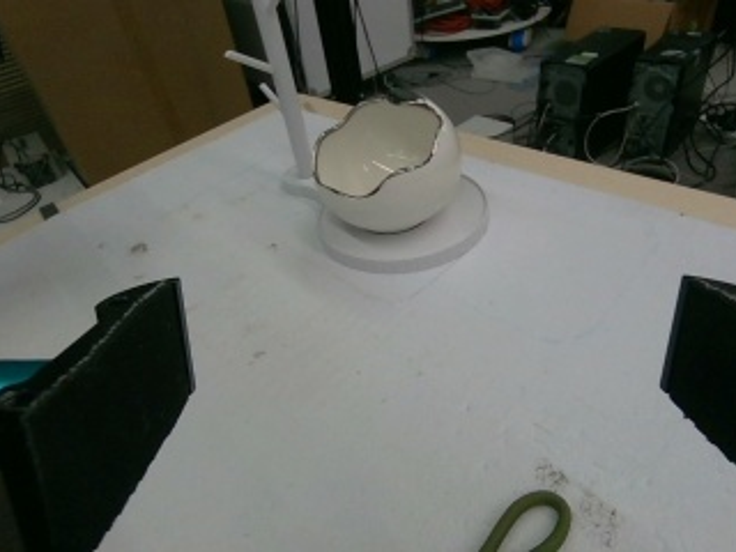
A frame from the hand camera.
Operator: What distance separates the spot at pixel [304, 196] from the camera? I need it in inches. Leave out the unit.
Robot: 22.3
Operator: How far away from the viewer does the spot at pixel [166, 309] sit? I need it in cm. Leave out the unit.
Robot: 8.5
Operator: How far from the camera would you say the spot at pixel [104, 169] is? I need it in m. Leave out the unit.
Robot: 1.948
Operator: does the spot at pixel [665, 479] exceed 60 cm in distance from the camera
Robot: no
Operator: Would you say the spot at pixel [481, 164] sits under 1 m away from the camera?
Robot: yes
